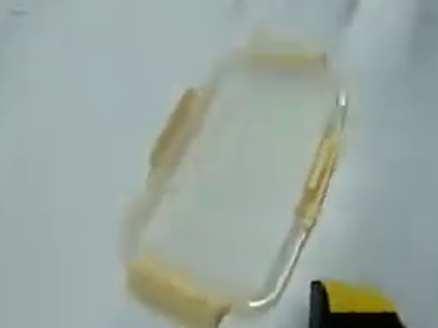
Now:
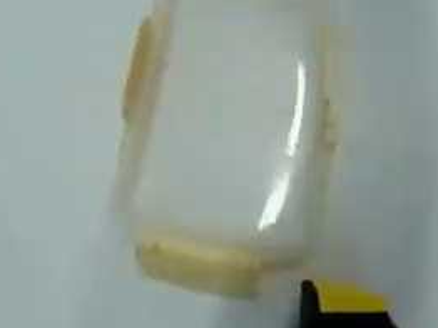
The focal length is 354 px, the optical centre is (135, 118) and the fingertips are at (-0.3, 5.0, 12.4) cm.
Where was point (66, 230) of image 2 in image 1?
[76, 245]
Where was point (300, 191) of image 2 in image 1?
[274, 255]
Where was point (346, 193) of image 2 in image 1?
[314, 267]
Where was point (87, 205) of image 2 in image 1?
[101, 228]
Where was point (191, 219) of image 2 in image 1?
[182, 259]
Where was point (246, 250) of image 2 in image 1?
[218, 293]
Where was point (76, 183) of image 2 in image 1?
[96, 208]
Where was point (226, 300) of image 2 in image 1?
out of view
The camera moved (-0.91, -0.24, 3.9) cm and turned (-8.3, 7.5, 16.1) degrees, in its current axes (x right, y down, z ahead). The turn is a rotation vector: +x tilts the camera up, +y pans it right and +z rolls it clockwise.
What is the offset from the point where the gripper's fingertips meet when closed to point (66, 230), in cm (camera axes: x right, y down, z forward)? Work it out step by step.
Match in image 1: (76, 245)
Lens distortion: too large to triangulate
Depth ≈ 20.2 cm
Right of the camera ≈ -4.2 cm
Down from the camera ≈ 6.7 cm
Offset = (right, down, depth) − fingertips = (-4.2, 6.7, 20.2) − (-0.3, 5.0, 12.4) = (-3.9, 1.7, 7.8) cm
Between the fingers? no
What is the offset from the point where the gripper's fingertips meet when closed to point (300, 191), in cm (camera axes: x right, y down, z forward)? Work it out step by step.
Match in image 1: (274, 255)
Lens distortion: too large to triangulate
Depth ≈ 15.6 cm
Right of the camera ≈ 8.0 cm
Down from the camera ≈ 3.5 cm
Offset = (right, down, depth) − fingertips = (8.0, 3.5, 15.6) − (-0.3, 5.0, 12.4) = (8.3, -1.5, 3.2) cm
Between the fingers? no
